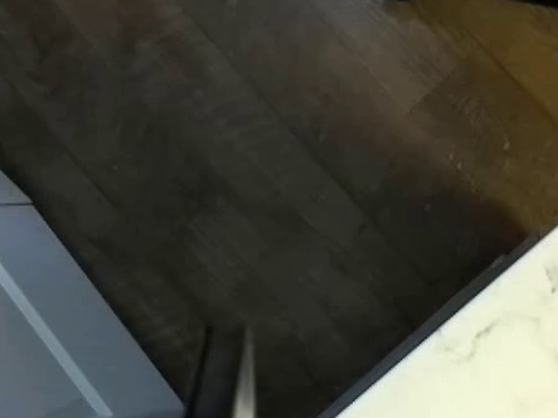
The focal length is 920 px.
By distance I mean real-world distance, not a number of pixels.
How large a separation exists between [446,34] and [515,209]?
301mm

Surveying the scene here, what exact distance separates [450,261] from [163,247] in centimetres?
50.1

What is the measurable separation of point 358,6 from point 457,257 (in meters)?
0.440

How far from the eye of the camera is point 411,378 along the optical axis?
53.3cm

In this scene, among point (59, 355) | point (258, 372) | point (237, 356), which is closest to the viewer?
point (237, 356)

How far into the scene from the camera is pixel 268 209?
156.8 cm

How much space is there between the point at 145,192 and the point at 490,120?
23.84 inches

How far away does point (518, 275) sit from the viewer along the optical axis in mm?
514

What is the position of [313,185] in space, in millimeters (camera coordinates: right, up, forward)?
(58, 38, 1546)

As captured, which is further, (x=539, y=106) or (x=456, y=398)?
(x=539, y=106)

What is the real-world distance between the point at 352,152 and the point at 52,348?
566 millimetres

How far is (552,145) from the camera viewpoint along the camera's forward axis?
1.429 metres

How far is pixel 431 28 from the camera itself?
1.493 meters

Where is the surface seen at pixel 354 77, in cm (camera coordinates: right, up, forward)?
(12.5, 21.4, 153.0)

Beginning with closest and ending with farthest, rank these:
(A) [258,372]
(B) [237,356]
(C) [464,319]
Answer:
(B) [237,356], (C) [464,319], (A) [258,372]

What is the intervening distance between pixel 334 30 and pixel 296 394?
610 millimetres

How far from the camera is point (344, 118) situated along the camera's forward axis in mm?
1533

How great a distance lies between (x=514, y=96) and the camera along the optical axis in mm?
1449

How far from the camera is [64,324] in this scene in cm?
149.2

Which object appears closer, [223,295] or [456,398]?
[456,398]

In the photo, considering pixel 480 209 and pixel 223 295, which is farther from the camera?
pixel 223 295

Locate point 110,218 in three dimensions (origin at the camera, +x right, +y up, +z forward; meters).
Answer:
(-0.297, -0.019, 1.657)

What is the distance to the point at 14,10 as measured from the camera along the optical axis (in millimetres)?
1722
